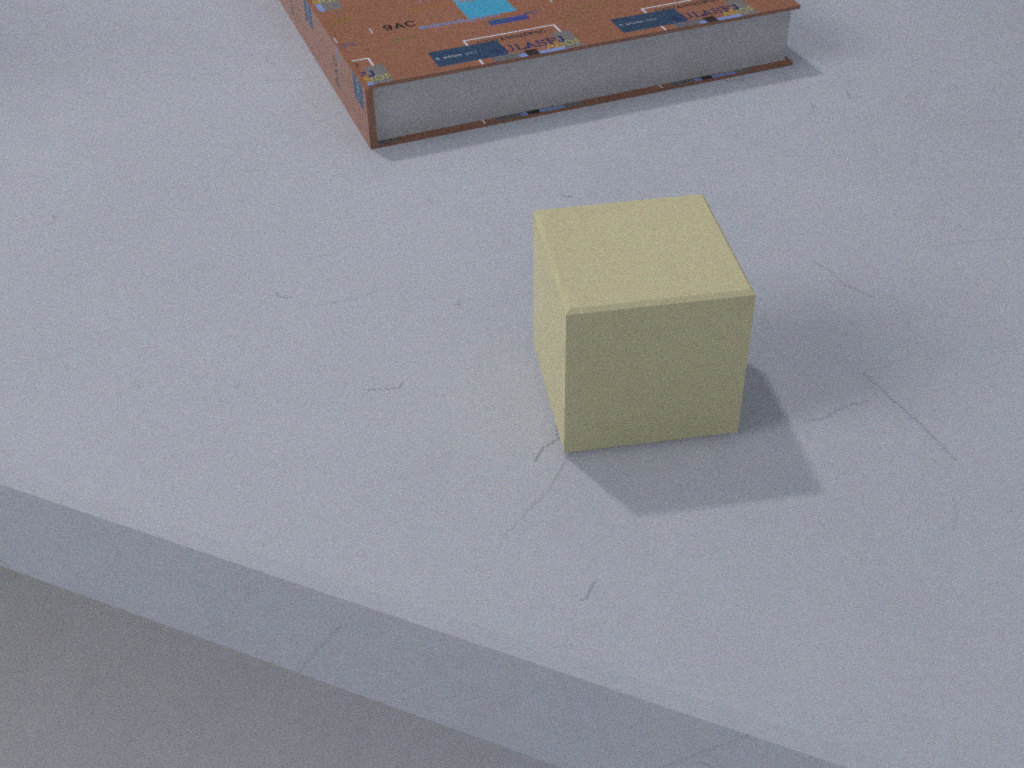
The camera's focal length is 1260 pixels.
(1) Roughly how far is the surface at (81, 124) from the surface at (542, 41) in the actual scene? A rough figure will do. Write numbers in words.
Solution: Twelve centimetres
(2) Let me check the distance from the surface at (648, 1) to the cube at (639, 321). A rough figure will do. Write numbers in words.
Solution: Sixteen centimetres
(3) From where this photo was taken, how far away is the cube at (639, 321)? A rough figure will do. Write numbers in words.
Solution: Twenty-two centimetres
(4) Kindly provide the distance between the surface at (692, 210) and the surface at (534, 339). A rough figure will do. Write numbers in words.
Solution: Four centimetres
